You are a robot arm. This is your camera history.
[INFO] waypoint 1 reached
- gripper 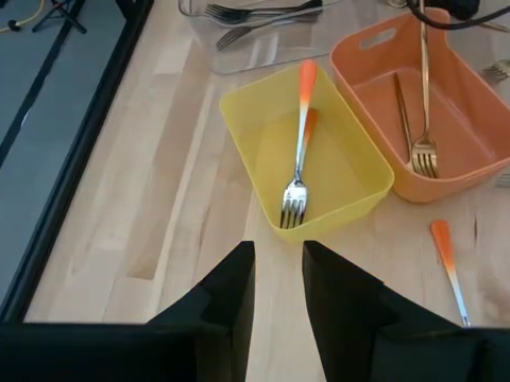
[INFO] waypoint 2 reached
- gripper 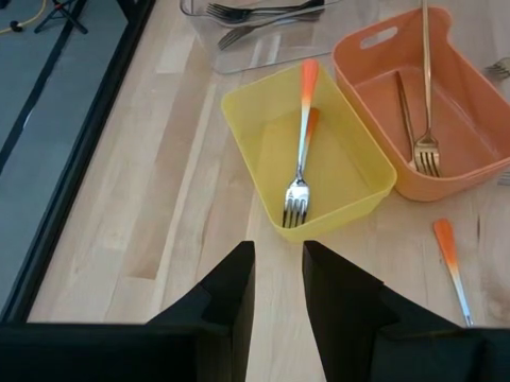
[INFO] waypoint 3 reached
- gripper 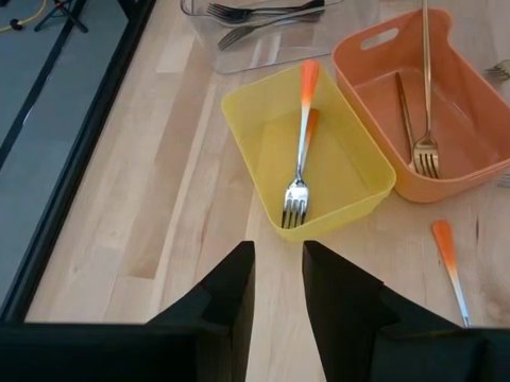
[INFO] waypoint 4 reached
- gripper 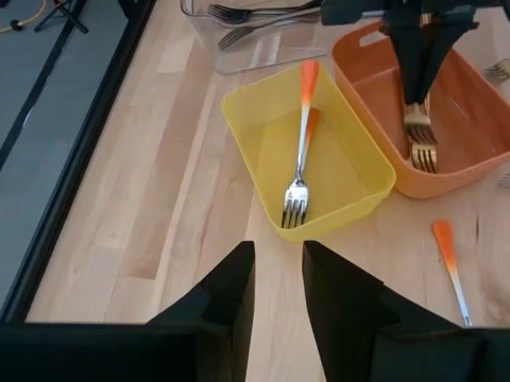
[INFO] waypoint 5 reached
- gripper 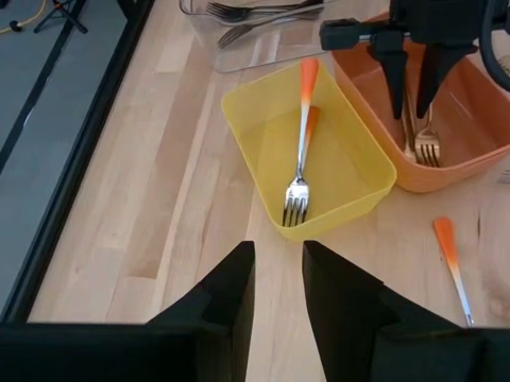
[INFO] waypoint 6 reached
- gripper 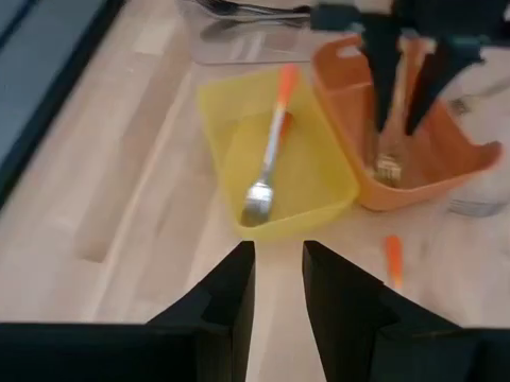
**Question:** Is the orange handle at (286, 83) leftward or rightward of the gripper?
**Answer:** right

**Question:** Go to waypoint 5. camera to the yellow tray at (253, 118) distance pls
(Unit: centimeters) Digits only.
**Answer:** 44.1

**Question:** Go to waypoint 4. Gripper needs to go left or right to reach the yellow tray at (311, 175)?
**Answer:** right

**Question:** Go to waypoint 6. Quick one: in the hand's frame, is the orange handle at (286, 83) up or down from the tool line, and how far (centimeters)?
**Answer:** up by 4.1

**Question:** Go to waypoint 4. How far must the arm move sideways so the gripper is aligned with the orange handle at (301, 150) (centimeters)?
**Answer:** right by 5.0

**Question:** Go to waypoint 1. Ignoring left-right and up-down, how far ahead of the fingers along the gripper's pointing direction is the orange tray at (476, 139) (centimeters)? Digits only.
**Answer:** 29.0

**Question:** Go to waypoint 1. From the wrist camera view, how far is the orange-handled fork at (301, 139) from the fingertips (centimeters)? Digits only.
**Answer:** 29.1

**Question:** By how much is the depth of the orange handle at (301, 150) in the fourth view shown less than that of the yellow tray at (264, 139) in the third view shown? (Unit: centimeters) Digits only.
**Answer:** 6.3

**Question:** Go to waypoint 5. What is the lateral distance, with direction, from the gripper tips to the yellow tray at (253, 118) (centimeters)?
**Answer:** left by 0.1

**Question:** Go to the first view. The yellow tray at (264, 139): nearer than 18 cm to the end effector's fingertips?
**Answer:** No

